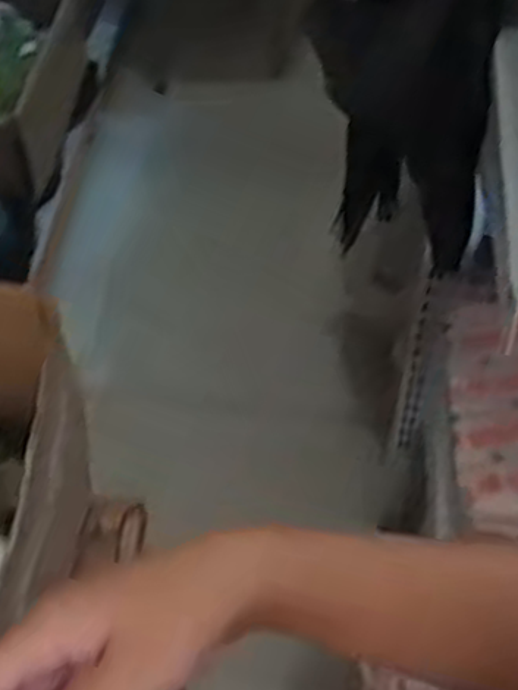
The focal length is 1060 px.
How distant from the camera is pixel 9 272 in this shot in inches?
71.21

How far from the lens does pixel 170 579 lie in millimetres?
408

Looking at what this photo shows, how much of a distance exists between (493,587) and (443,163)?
54.4cm

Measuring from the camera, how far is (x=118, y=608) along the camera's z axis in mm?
398

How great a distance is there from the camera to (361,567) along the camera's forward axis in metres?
0.421

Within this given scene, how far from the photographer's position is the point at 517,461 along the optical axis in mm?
903

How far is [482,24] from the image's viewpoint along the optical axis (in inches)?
32.13

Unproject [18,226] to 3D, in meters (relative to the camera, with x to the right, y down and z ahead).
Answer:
(-0.414, -0.204, 1.797)

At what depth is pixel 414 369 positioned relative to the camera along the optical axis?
1261 millimetres

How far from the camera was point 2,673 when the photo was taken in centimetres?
39.6

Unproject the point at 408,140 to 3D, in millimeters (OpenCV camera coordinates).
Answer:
(123, -170, 882)

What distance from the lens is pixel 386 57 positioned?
81.5 centimetres

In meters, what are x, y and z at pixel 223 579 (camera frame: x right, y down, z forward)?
(-0.014, 0.087, 0.404)
